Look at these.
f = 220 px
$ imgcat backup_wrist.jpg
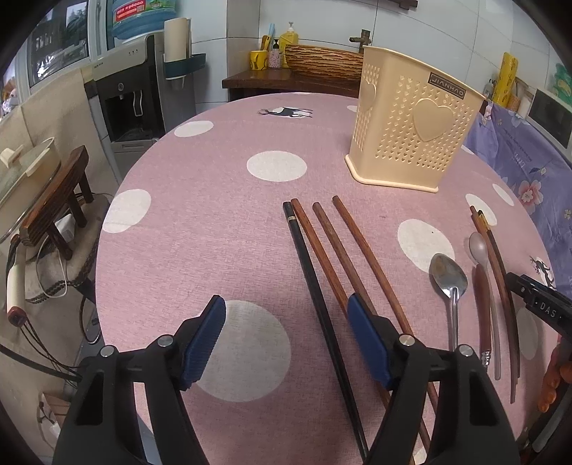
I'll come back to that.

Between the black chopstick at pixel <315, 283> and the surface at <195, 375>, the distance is 10.5 cm.
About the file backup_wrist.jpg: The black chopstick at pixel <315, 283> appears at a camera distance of 15.4 cm.
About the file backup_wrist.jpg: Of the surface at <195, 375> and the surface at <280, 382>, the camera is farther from the surface at <280, 382>.
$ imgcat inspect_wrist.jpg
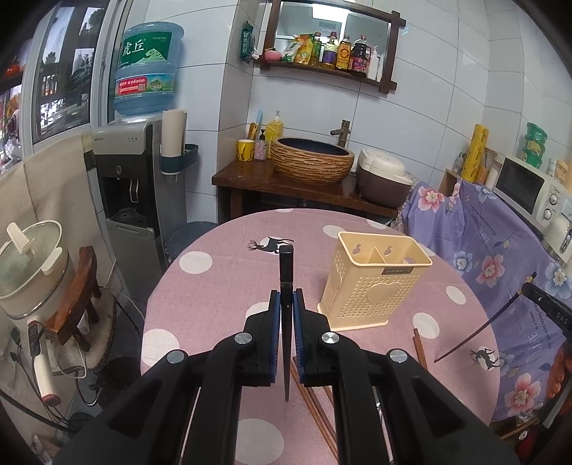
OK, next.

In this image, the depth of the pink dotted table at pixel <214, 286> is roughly 39.1 cm.
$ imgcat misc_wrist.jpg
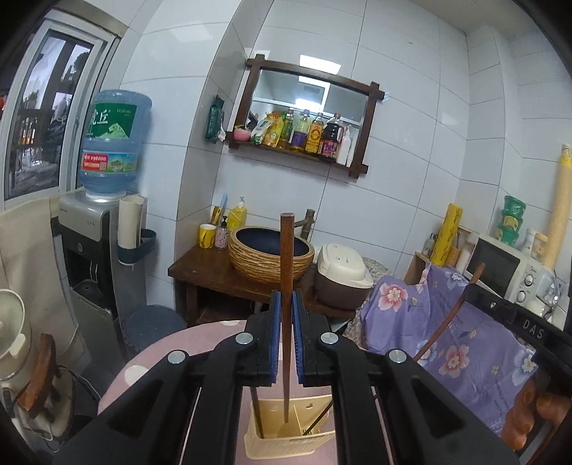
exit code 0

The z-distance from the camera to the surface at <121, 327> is 70.7 cm.
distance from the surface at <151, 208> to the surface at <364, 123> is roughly 113.7 cm
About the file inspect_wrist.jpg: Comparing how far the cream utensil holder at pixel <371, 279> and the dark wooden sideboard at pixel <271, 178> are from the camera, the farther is the dark wooden sideboard.
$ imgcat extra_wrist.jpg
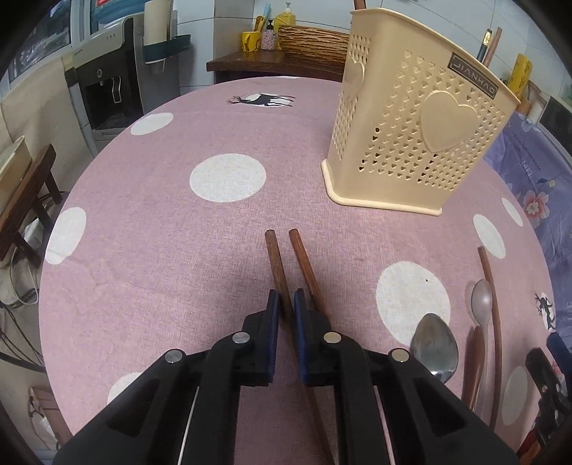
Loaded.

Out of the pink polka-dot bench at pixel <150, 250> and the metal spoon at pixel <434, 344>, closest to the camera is the metal spoon.
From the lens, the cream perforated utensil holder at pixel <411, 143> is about 12.8 cm away.
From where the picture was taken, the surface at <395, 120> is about 11.4 cm away.
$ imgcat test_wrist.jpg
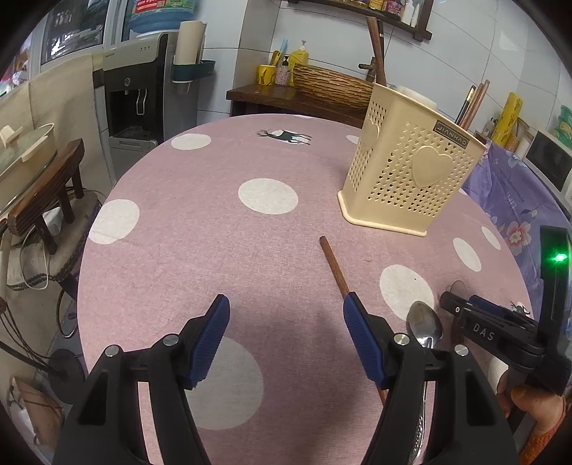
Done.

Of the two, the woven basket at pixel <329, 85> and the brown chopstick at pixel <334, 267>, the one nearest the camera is the brown chopstick.
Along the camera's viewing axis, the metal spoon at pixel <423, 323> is 16.1 cm out.
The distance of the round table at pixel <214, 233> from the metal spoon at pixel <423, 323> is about 21.5 cm.
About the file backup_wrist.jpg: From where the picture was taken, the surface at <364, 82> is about 18.2 cm away.
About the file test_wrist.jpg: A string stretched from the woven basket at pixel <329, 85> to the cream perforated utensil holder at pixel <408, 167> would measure 65.5 cm.
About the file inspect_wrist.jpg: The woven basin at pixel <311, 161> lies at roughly 81.4 cm from the camera.
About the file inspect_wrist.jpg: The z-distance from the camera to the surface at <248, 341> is 7.1 cm.
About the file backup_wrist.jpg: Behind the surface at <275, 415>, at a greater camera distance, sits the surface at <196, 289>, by 4.9 cm.
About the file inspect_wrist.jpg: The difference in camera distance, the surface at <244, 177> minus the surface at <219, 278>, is 47.8 cm.
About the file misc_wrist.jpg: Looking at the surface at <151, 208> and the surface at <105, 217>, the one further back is the surface at <151, 208>.
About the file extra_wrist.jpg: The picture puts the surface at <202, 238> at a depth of 15.1 cm.
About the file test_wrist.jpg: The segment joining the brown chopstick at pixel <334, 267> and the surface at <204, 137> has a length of 31.8 cm.
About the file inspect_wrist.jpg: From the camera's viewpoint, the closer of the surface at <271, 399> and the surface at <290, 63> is the surface at <271, 399>.
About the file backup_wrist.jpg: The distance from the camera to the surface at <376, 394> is 10.8 cm.
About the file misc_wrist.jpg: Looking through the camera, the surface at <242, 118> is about 103.7 cm away.
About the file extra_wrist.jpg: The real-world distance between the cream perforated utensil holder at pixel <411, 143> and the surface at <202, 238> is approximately 16.7 cm.
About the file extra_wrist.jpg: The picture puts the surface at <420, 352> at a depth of 11.1 cm.
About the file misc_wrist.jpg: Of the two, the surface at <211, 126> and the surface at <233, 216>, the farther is the surface at <233, 216>.
